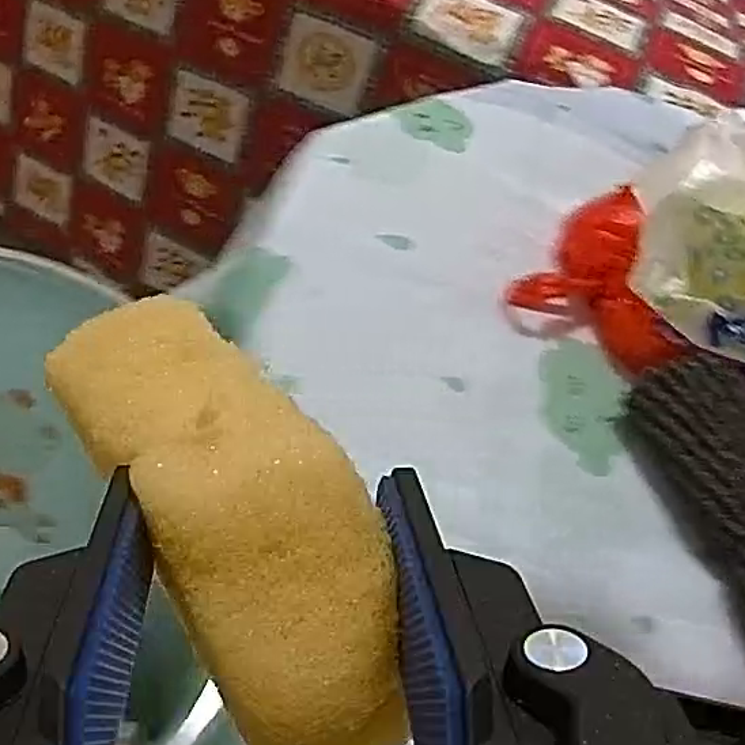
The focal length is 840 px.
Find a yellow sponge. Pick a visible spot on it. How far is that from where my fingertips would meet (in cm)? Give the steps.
Where the fingertips would meet: at (260, 505), depth ≈ 13.1 cm
Yellow sponge: at (272, 548), depth ≈ 10.5 cm
Ahead = object depth - fingertip depth = 10.5 - 13.1 = -2.6 cm
Right of the fingertips ≈ 0.2 cm
Down from the fingertips ≈ -0.1 cm
Straight-line distance = sqrt(ahead^2 + right^2 + down^2) = sqrt((-2.6)^2 + 0.2^2 + (-0.1)^2) = 2.6 cm
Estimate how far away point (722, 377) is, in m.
0.283
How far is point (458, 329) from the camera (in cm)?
31.6
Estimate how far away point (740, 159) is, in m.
0.161
